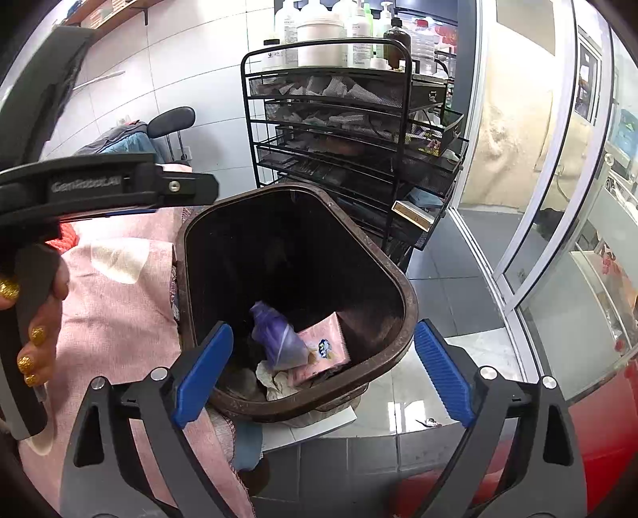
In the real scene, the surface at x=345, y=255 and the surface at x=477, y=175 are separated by 55.9 in, point to point.
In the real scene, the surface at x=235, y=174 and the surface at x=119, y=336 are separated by 53.5 in, point to point.
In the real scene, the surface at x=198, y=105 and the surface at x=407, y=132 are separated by 46.1 in, point to point.
